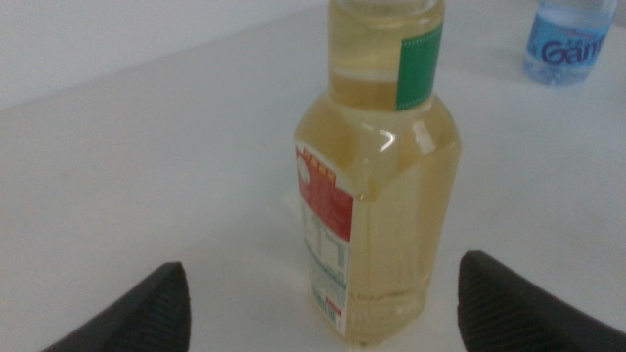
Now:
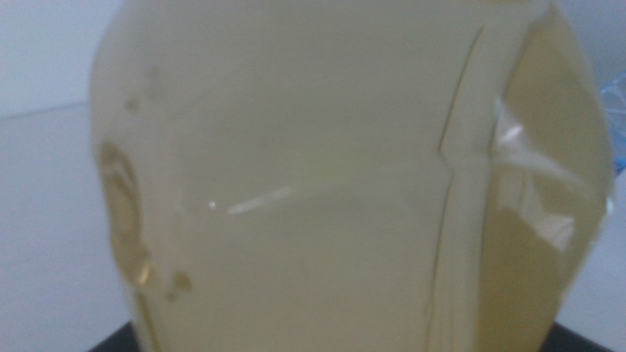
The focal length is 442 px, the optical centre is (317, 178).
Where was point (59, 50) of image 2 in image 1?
out of view
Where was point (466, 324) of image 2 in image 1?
on the gripper
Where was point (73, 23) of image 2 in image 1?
out of view
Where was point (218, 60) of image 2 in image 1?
out of view
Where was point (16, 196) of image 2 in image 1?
out of view
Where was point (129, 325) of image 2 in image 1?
on the gripper
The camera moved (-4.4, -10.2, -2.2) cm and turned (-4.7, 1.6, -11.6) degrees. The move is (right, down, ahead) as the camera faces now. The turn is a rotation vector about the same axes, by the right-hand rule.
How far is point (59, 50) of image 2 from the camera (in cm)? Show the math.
Same point in image 1: out of view, so can't triangulate
Depth by eye ≈ 41.0 cm
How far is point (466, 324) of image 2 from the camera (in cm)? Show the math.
Same point in image 1: it moves with the camera, so can't triangulate
Depth by eye ≈ 9.6 cm
